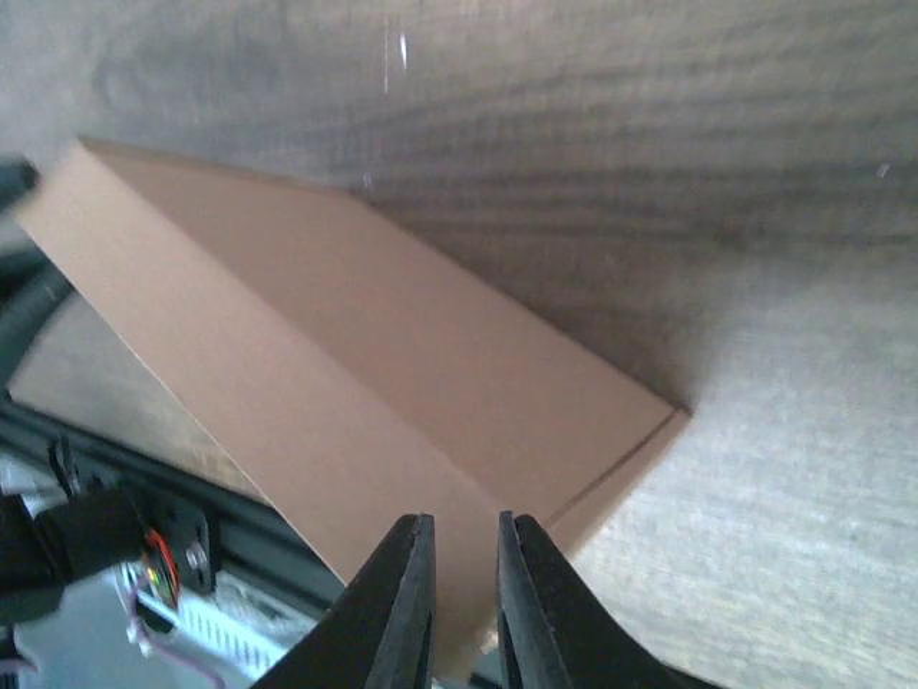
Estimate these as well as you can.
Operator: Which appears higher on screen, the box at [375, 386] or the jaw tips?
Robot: The box at [375, 386].
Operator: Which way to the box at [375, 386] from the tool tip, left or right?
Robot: Left.
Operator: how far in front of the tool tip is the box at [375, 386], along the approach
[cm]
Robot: ~5.5 cm.
